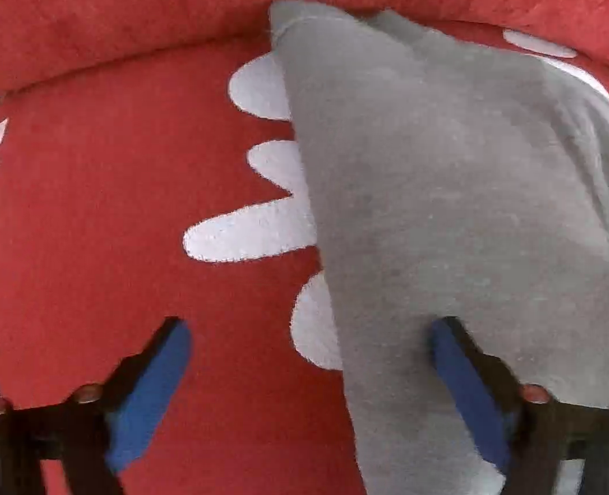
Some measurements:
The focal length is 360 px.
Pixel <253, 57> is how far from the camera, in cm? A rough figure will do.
20 cm
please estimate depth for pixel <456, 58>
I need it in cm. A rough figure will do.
18 cm
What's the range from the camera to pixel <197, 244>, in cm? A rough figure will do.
17 cm
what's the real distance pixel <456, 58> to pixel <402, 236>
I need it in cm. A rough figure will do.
13 cm
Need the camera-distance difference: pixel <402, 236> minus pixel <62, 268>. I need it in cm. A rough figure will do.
-3 cm
